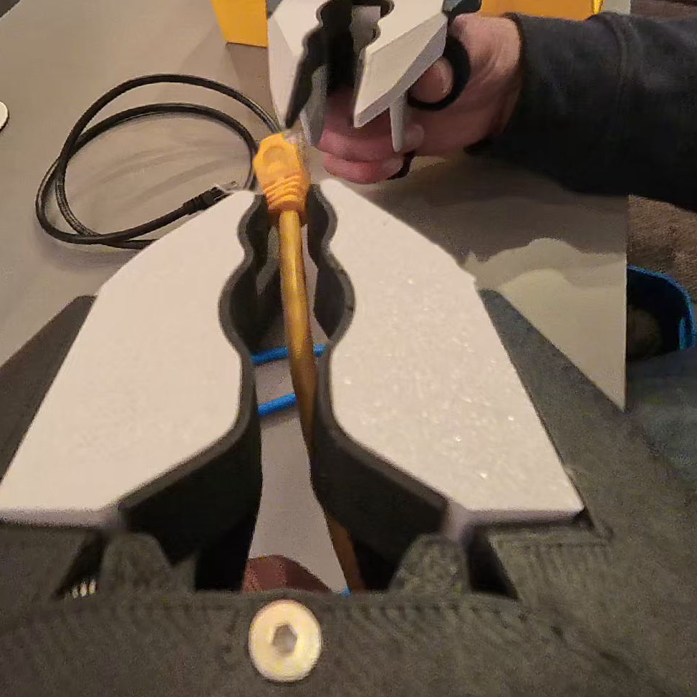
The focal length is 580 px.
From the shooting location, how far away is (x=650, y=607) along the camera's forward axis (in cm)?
6.4

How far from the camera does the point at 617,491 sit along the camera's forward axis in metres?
0.072

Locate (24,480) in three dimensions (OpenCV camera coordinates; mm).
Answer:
(-37, 15, 66)

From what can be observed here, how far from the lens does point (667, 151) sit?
32.3 centimetres

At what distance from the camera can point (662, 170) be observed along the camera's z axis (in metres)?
0.333

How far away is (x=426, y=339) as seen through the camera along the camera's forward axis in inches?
3.45

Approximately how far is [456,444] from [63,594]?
46mm

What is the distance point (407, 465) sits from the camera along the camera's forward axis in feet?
0.237

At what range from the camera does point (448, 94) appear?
0.246 meters

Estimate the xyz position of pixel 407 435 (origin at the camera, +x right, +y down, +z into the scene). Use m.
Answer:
(0.007, 0.010, 0.075)

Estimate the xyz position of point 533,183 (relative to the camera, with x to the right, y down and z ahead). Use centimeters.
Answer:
(11.4, -10.6, 36.2)

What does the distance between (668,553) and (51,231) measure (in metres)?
0.368

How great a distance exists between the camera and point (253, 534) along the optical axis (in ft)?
0.888

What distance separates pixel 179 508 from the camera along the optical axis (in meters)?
0.070
